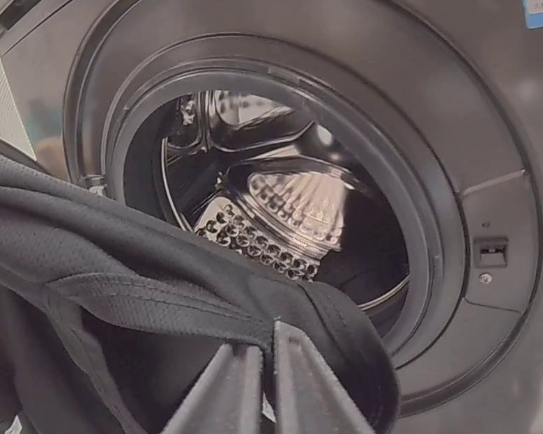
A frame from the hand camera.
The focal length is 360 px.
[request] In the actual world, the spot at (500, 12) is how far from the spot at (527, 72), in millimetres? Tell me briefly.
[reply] Roughly 34 millimeters.
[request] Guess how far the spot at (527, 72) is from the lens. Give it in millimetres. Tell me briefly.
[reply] About 152 millimeters from the camera.
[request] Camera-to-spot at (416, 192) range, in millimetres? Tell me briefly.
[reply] Roughly 222 millimeters from the viewpoint.
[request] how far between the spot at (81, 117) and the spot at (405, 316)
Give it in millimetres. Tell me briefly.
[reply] Around 356 millimeters, point to point.
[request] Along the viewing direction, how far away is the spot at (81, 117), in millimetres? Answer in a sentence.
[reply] The spot at (81, 117) sits about 338 millimeters away.
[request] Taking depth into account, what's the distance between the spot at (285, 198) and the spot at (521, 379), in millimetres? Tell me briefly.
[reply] Just about 462 millimeters.
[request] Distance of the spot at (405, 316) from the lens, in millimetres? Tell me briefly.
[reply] 279 millimeters, roughly.
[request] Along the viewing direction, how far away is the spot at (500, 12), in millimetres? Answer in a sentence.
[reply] I'd estimate 142 millimeters.
